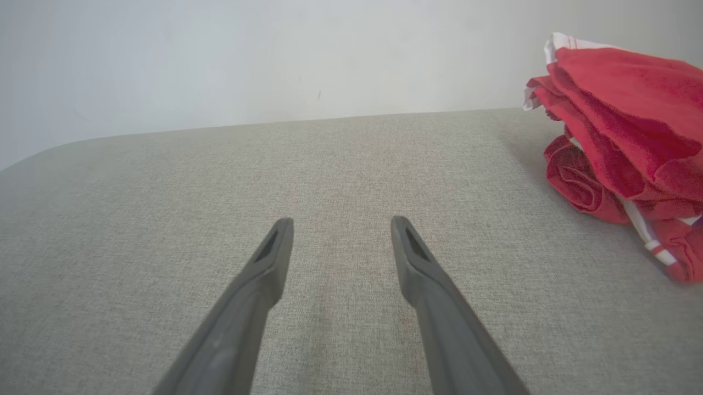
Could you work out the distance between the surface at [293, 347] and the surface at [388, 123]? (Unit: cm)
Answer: approximately 30.4 cm
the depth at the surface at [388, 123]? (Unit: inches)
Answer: approximately 14.2 in
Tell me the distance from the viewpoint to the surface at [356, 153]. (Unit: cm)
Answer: approximately 29.3 cm
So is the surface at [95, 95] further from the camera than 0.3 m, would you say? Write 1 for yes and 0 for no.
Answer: 1
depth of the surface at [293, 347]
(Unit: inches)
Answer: approximately 5.7 in
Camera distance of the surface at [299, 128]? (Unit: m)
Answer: approximately 0.378 m
